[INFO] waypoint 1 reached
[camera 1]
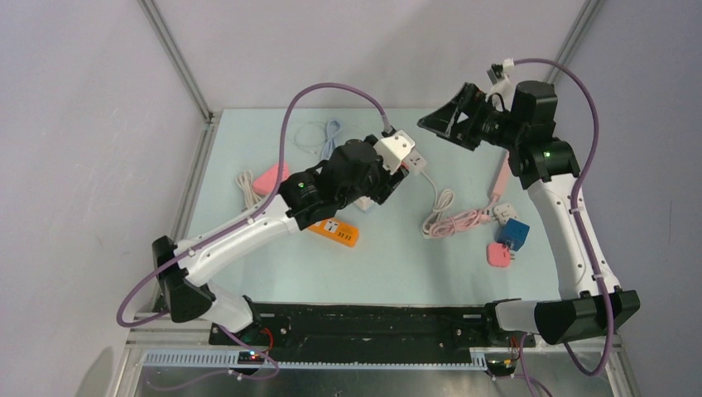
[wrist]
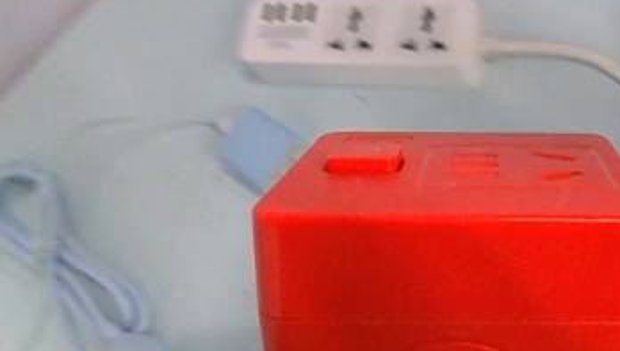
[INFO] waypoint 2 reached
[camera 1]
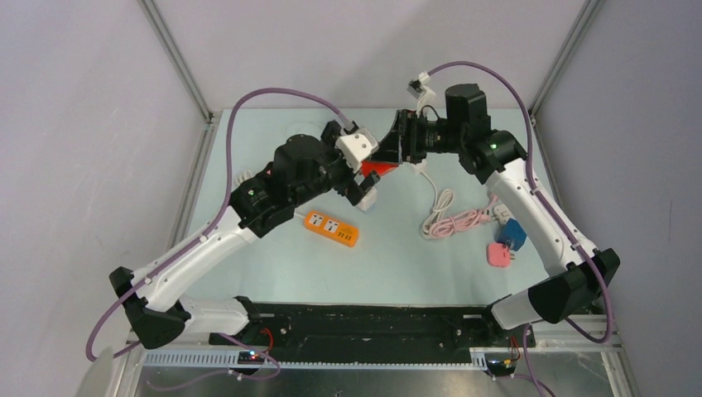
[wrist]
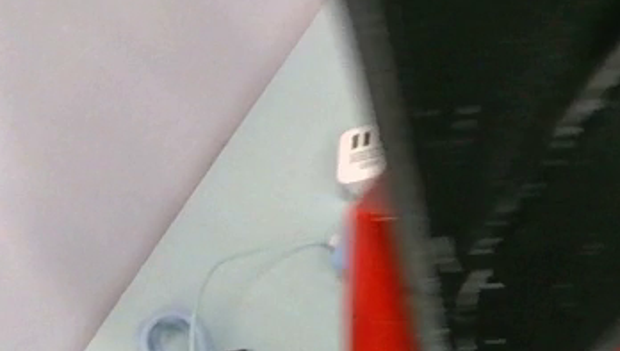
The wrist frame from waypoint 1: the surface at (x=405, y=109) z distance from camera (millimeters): 509
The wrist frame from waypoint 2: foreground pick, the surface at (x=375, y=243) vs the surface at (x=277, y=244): surface at (x=375, y=243)
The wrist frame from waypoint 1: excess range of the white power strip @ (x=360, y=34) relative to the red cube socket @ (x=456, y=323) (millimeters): 402
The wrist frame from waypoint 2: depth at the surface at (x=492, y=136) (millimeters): 94
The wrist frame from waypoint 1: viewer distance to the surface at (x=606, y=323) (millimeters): 100
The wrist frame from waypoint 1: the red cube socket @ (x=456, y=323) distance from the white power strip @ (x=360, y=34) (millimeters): 416
